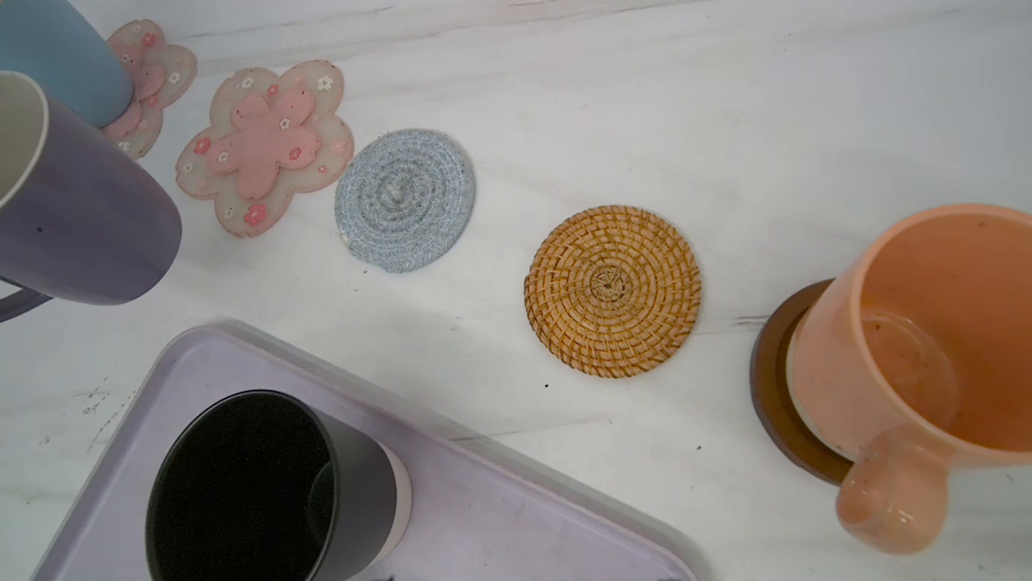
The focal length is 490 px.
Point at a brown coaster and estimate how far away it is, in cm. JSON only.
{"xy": [615, 274], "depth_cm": 30.9}
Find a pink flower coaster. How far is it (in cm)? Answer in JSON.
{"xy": [273, 148], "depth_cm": 39.3}
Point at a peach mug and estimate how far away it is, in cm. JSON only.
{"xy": [965, 353], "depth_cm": 23.7}
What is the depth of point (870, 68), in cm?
32.5
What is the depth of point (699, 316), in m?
0.297
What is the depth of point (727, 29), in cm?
35.3
